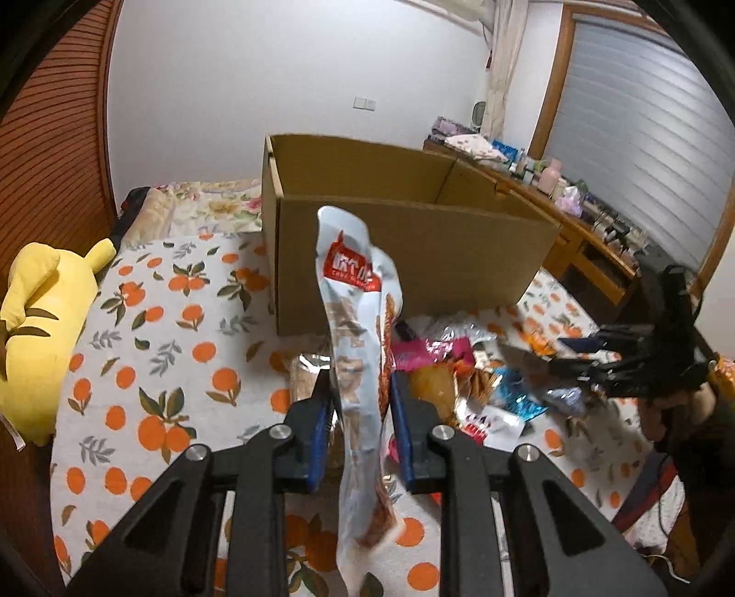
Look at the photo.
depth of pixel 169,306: 8.8 inches
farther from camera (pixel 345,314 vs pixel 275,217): pixel 275,217
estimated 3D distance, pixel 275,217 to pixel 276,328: 3.9 inches
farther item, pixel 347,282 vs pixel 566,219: pixel 566,219
